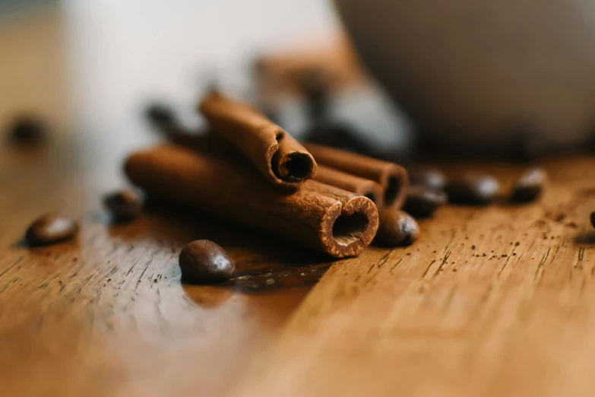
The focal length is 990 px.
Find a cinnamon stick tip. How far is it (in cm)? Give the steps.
Position in the image: (349, 227)
Endpoints: (327, 252), (371, 201)
Apparent size = sqrt((371 - 327)**2 + (252 - 201)**2) = 67 px
Physical size ~ 1.3 cm
Depth = focal length * physical size / apparent size = 990 * 1.3 / 67 = 19.2 cm
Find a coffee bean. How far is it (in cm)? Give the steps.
Position in the image: (205, 263)
Endpoints: (179, 257), (235, 270)
Apparent size = sqrt((235 - 179)**2 + (270 - 257)**2) = 57 px
Physical size ~ 1.1 cm
Depth = focal length * physical size / apparent size = 990 * 1.1 / 57 = 19.1 cm
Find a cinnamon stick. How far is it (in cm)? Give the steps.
Position in the image: (257, 198)
Endpoints: (127, 161), (375, 232)
Apparent size = sqrt((375 - 127)**2 + (232 - 161)**2) = 258 px
Physical size ~ 5.4 cm
Depth = focal length * physical size / apparent size = 990 * 5.4 / 258 = 20.7 cm
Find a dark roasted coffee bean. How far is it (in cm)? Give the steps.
Position in the image: (473, 189)
Endpoints: (446, 192), (499, 187)
Apparent size = sqrt((499 - 446)**2 + (192 - 187)**2) = 53 px
Physical size ~ 1.2 cm
Depth = focal length * physical size / apparent size = 990 * 1.2 / 53 = 22.4 cm
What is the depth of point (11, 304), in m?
0.18
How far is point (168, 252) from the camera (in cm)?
20.5
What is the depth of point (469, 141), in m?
0.27
